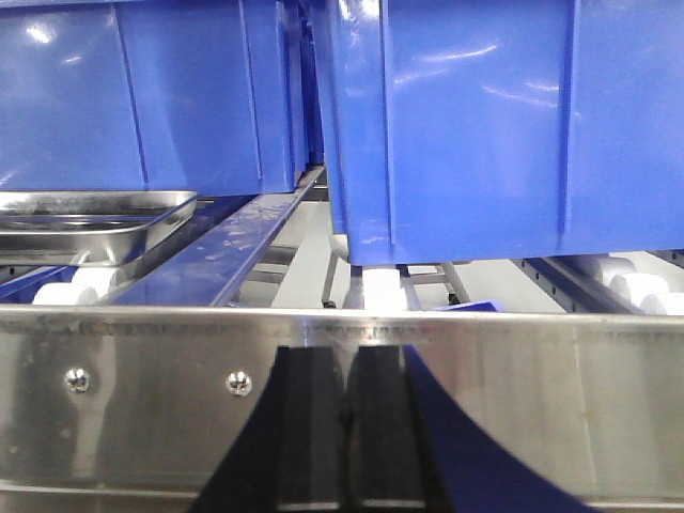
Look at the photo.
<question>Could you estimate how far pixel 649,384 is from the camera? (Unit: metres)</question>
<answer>0.204</answer>
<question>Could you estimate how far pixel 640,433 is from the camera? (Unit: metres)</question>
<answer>0.203</answer>
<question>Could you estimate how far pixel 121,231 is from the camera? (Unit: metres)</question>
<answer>0.354</answer>
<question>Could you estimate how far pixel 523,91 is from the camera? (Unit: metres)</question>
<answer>0.305</answer>
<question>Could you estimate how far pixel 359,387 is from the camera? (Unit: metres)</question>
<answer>0.100</answer>
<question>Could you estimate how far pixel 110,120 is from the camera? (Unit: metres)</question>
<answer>0.466</answer>
